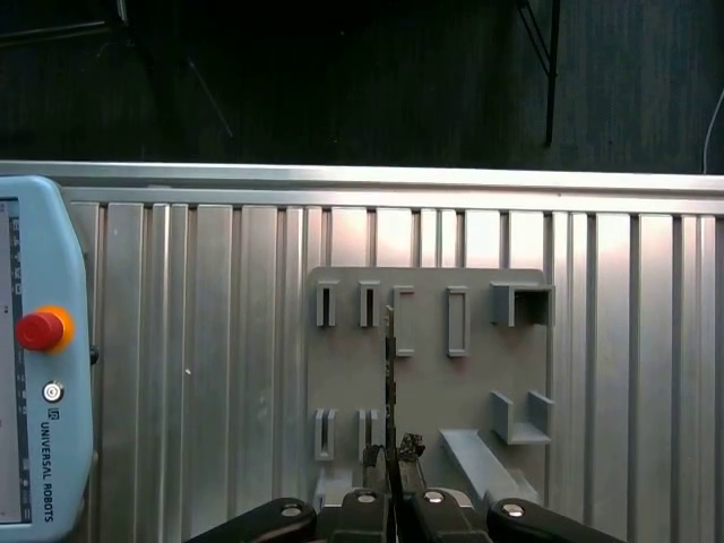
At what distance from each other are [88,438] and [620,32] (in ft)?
5.100

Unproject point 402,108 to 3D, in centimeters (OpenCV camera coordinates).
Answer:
(11.3, -46.2, 121.9)

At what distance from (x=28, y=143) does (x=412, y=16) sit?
1105mm

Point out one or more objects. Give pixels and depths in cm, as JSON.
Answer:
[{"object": "grey holder plate", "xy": [430, 384], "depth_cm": 38.8}]

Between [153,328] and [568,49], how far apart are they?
1.340 m

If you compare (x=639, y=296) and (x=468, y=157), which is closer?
(x=639, y=296)

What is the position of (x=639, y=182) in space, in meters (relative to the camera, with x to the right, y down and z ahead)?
(0.251, -0.085, 0.399)

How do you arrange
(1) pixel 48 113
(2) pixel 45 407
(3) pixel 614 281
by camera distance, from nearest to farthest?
(2) pixel 45 407 < (3) pixel 614 281 < (1) pixel 48 113

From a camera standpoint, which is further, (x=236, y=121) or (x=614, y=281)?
(x=236, y=121)

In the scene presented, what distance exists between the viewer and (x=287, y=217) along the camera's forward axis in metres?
0.394

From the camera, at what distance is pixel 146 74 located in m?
1.206

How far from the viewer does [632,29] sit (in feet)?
4.142

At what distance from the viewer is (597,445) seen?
1.301 feet

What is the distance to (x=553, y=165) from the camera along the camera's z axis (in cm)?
123.2

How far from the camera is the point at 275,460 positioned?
391mm

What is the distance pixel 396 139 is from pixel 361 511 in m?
1.197

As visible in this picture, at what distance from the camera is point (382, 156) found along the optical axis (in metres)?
1.218

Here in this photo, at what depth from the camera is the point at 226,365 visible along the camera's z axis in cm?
39.1
